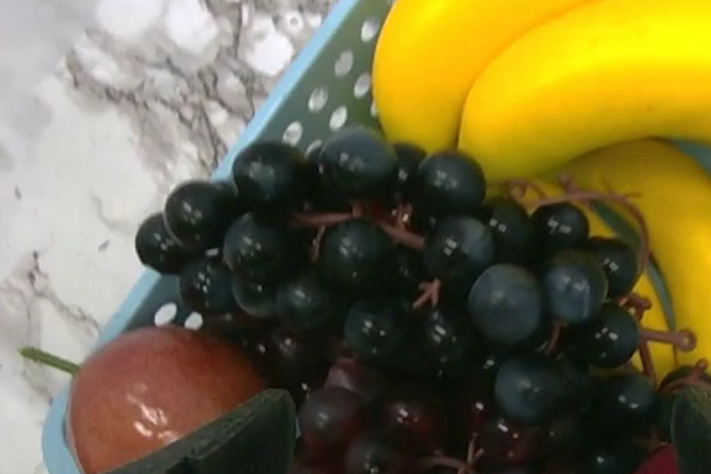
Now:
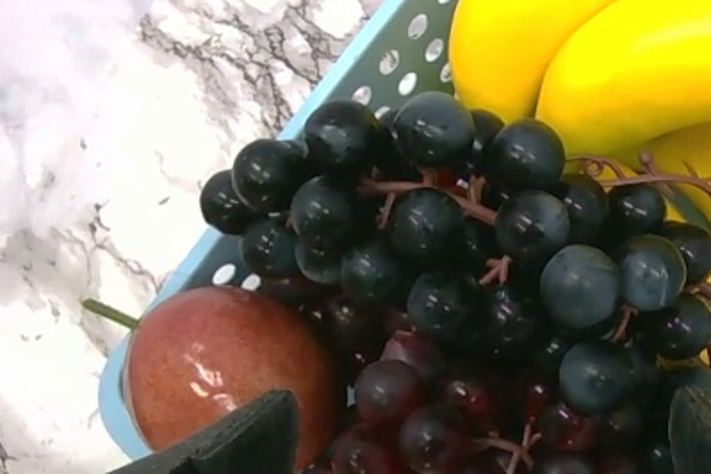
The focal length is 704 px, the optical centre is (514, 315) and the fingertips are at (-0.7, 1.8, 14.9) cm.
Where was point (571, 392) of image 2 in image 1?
[506, 406]
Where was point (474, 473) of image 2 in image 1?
out of view
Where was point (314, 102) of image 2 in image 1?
[244, 141]
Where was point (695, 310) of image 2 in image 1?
[622, 320]
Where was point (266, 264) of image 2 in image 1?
[204, 301]
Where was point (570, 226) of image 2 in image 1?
[495, 247]
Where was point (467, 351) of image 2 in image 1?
[410, 373]
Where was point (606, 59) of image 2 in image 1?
[520, 88]
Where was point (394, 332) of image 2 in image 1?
[336, 360]
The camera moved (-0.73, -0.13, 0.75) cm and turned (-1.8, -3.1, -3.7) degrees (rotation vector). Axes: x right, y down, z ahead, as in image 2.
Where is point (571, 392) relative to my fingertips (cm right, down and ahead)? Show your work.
Same point in image 1: (506, 406)
Lens distortion: small
Without the rotation = (506, 406) rotated by (1.8, 3.1, 3.7) degrees = (539, 384)
Parallax in x = 539 - 571 = -32 px
Pixels from centre = 539 - 514 = 25 px
Depth = (focal length · move right - pixels from centre · move ahead) / parallax = (704 · (-0.73) - 25 · 0.75) / (-32) = (-513.92 - 18.75) / (-32) = -532.67 / (-32) = 16.6 cm
Right of the camera = (x - centre x) · depth / focal length = (571 - 514) · 16.6 / 704 = 1.3 cm
Down from the camera = (y - centre y) · depth / focal length = (392 - 315) · 16.6 / 704 = 1.8 cm
Offset = (right, down, depth) - fingertips = (1.3, 1.8, 16.6) - (-0.7, 1.8, 14.9) = (2.0, 0.0, 1.7) cm
Between the fingers? maybe
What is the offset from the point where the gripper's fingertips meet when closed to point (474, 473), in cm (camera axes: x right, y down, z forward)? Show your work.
Same point in image 1: out of view, so can't triangulate
Depth ≈ 18.5 cm
Right of the camera = (x - centre x) · depth / focal length = (474 - 514) · 18.5 / 704 = -1.1 cm
Down from the camera = (y - centre y) · depth / focal length = (473 - 315) · 18.5 / 704 = 4.2 cm
Offset = (right, down, depth) - fingertips = (-1.1, 4.2, 18.5) - (-0.7, 1.8, 14.9) = (-0.4, 2.4, 3.6) cm
Between the fingers? no
